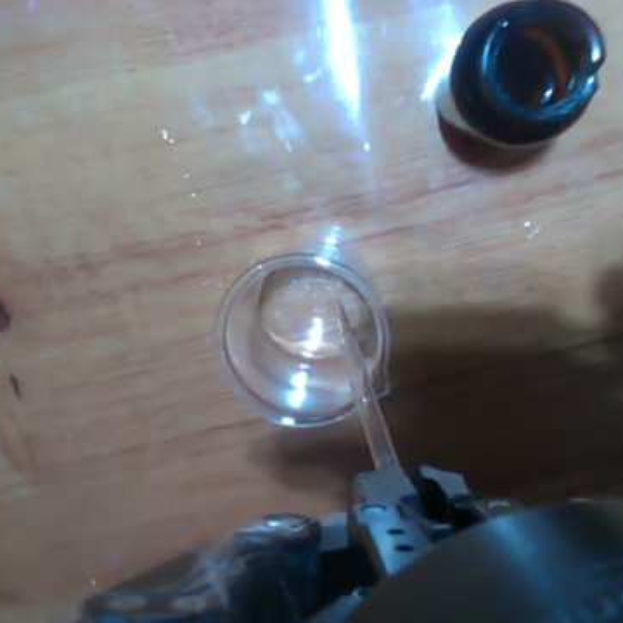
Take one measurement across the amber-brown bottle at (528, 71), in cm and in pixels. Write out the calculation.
Real size ≈ 5.2 cm
Edge pixels: (461, 42), (591, 100)
Size in pixels = √((591 - 461)² + (100 - 42)²) = 142 px
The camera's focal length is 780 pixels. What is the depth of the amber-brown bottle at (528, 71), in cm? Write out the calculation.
Depth = focal length · real size / size in pixels = 780 · 5.2 / 142 = 28.6 cm
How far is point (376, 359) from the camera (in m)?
0.397
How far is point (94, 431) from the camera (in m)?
0.427
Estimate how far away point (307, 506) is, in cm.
42.1
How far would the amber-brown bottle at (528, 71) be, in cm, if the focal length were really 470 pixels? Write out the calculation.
Depth = focal length · real size / size in pixels = 470 · 5.2 / 142 = 17.2 cm
